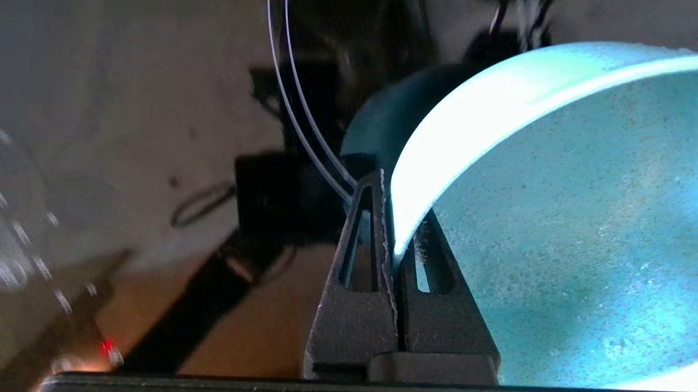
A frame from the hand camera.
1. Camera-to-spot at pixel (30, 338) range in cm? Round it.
About 14 centimeters.
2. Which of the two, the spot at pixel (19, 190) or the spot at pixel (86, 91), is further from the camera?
The spot at pixel (19, 190).
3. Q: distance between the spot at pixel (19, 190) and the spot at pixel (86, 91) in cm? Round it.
About 13 centimeters.
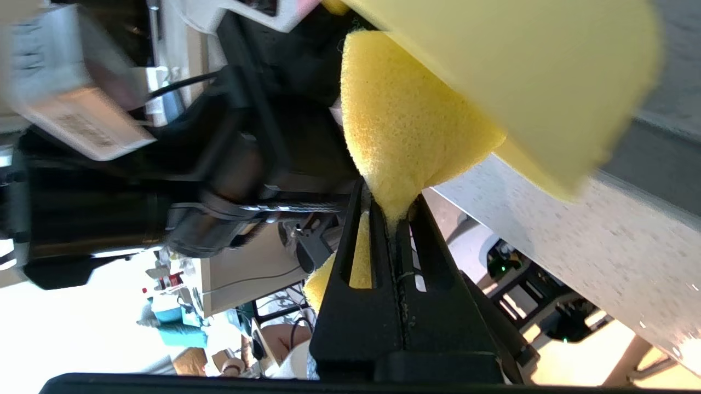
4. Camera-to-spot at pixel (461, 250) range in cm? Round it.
About 118 centimeters.
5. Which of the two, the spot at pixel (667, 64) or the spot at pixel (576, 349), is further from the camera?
The spot at pixel (576, 349).
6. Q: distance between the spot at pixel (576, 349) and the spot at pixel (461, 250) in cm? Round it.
About 41 centimeters.
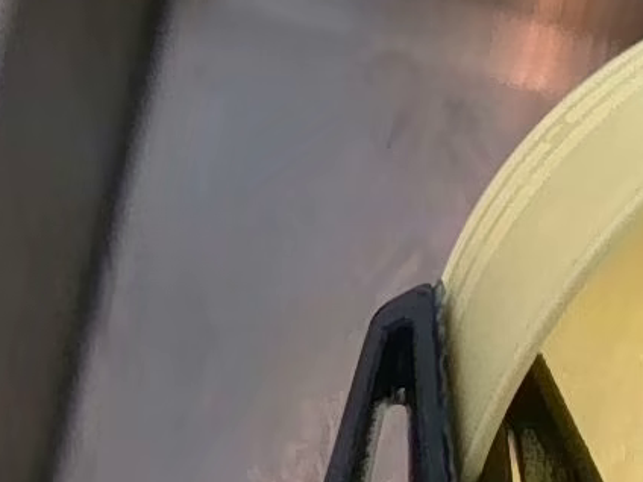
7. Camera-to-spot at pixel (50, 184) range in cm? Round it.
About 35 centimeters.
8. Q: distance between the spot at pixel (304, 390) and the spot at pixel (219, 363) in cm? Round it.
About 4 centimeters.
